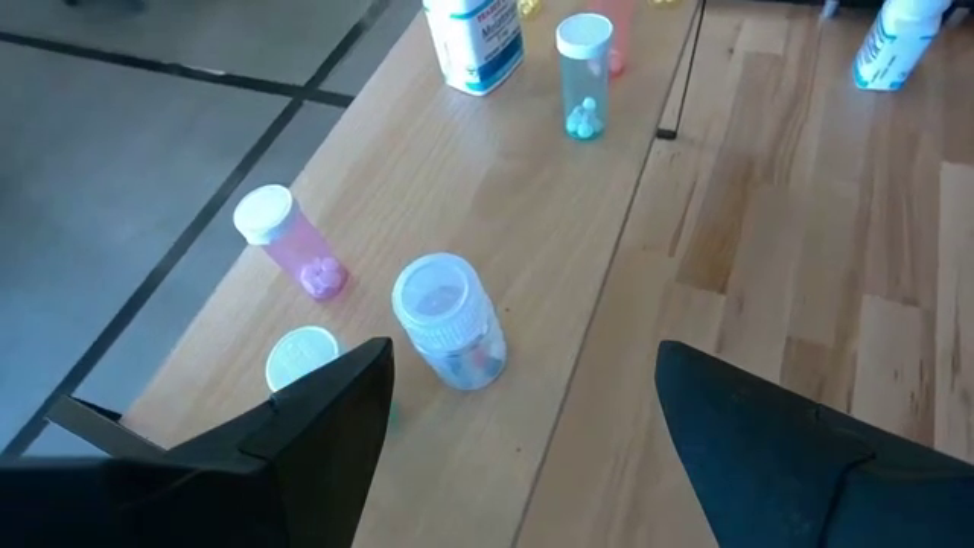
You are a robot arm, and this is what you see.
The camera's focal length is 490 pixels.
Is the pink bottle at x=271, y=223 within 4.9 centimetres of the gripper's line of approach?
Nope.
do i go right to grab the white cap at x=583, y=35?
Yep.
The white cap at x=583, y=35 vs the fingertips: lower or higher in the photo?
The white cap at x=583, y=35 is higher in the photo.
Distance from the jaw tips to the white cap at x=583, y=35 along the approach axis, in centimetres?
Roughly 16.1 centimetres.
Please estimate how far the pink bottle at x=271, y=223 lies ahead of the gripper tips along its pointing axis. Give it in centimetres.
That'd be 9.9 centimetres.
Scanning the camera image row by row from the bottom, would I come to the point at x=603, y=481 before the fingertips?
Yep.
